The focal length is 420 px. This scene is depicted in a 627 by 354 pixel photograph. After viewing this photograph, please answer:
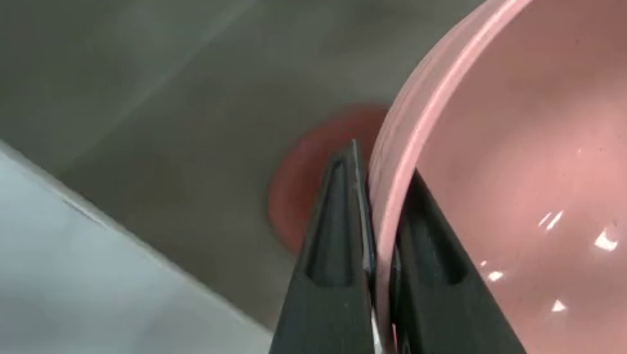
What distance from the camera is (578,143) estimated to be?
0.445 feet

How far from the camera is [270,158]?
428 millimetres

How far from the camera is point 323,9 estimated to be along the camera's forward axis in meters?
0.59

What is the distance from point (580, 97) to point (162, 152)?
17.53 inches

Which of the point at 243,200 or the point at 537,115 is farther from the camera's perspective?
the point at 243,200

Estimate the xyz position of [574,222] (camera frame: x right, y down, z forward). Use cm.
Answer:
(9.1, 1.6, 14.0)

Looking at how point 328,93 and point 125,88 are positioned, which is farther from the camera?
point 125,88

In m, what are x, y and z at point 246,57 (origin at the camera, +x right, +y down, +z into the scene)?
(-0.090, -0.160, 0.570)

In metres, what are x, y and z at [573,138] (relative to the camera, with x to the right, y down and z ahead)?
(0.087, -0.013, 0.135)

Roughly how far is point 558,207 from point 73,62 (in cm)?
59.2

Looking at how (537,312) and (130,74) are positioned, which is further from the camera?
(130,74)

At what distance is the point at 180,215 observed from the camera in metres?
0.42

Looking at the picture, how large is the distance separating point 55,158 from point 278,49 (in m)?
0.32

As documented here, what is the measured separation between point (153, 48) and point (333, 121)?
340 mm

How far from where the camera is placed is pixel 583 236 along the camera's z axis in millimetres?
141

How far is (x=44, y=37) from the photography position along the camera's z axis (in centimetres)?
52.5

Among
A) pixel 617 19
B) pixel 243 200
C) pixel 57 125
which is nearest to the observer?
pixel 617 19

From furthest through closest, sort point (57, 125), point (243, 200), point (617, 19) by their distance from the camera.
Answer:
point (57, 125) → point (243, 200) → point (617, 19)

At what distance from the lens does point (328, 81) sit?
0.48m

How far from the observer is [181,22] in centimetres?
62.9

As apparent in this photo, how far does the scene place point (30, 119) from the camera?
546 mm

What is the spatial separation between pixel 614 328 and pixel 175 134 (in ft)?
1.53

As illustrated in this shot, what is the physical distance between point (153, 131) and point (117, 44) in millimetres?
154
